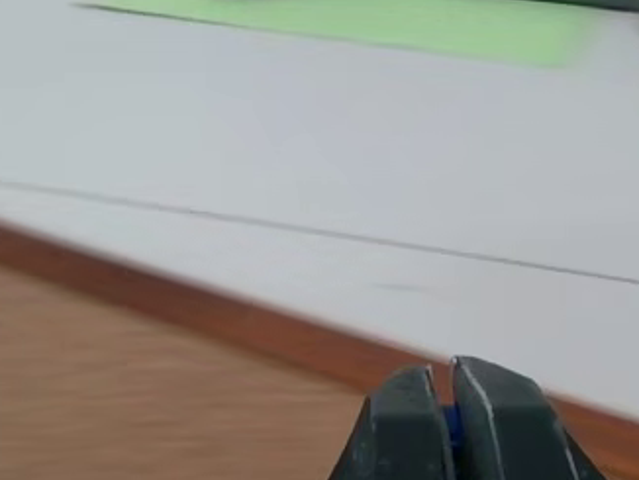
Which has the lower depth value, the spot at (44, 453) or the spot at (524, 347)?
The spot at (44, 453)
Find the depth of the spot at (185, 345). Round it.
21 centimetres
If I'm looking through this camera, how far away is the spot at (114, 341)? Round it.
22 centimetres
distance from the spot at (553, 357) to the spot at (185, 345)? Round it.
10 centimetres
